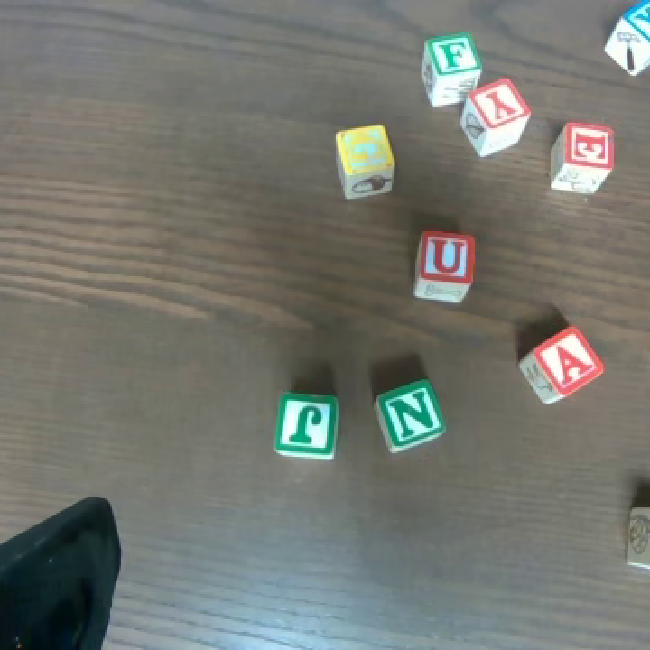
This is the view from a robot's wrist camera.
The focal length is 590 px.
What's the left-right separation from the fingertips to the red-faced cube at (x=560, y=367)?
=> Right 3.8 inches.
My fingers vs the green-lettered cube at (x=307, y=416): how far apart, left to right?
=> Left 1.5 inches.
10 inches forward along the gripper axis — would that still leave it short of the green-lettered cube at (x=307, y=416)?
=> No.
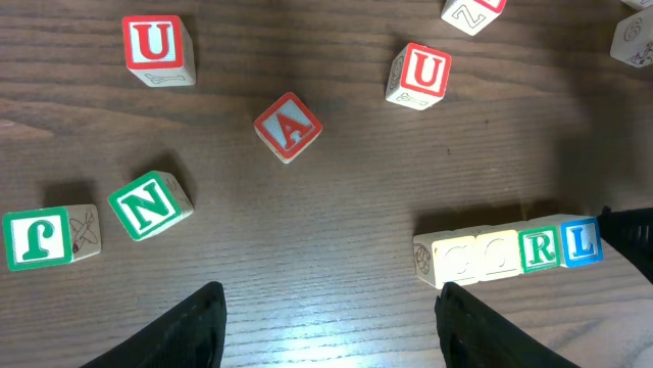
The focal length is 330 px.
What's the left-right separation from the fingertips to the red-faced cube at (x=287, y=126)?
=> Left 0.9 inches.
My fingers vs the green-lettered cube at (x=51, y=234): how far apart, left to right?
=> Left 5.7 inches.
7.2 inches forward along the gripper axis — would that still leave it short of the red-faced cube at (x=287, y=126)?
=> No.
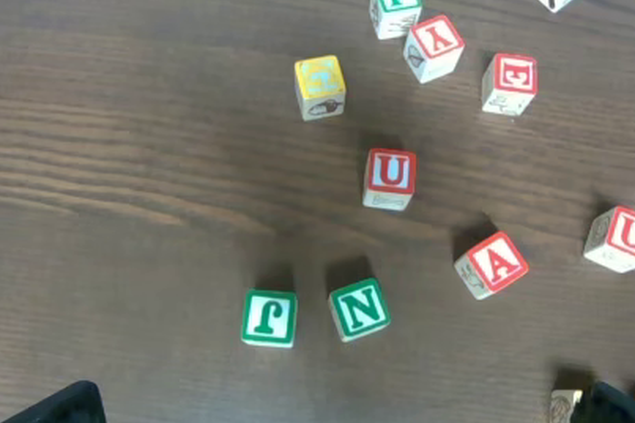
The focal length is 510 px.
What's the left-right separation from the fingertips to the green-lettered cube at (x=270, y=310)?
=> Left 1.5 inches.
My fingers vs the red-faced cube at (x=490, y=267): how far apart, left to right?
=> Right 3.8 inches.
5 inches forward along the gripper axis — would that still leave it short of the green-lettered cube at (x=270, y=310)?
=> Yes.
